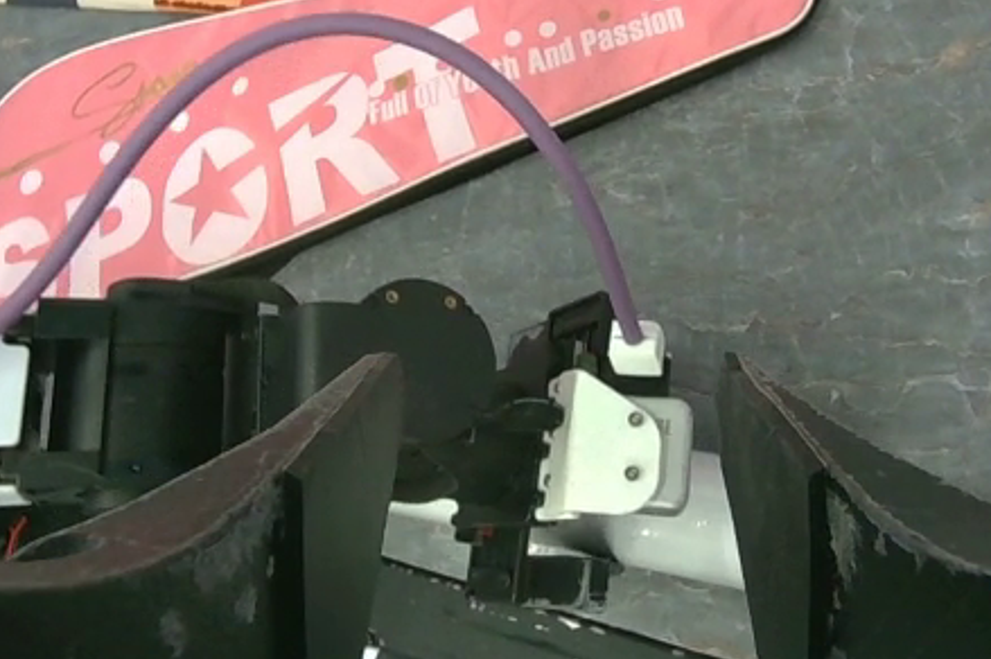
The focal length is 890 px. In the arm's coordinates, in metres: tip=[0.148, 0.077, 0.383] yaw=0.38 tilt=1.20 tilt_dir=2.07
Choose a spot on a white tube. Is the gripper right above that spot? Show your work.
White tube: at (691, 542)
Where the gripper would land: (774, 486)
Error right in the picture ≈ -0.037 m
Error up in the picture ≈ -0.028 m
Picture right, in the arm's axes = (cos(yaw), sin(yaw)) = (cos(0.38), sin(0.38)) = (0.929, 0.371)
Picture up, in the arm's axes = (-sin(yaw), cos(yaw)) = (-0.371, 0.929)
Move = error right · picture right + error up · picture up = -0.037 · (0.929, 0.371) + (-0.028) · (-0.371, 0.929) = (-0.024, -0.040) m
Target = tip + move = (0.148, 0.077) + (-0.024, -0.040) = (0.124, 0.037) m
Distance to move = √((-0.024)² + (-0.040)²) = 0.047 m
Lined up (within 0.02 m)? 0.047 ≥ 0.02, so no
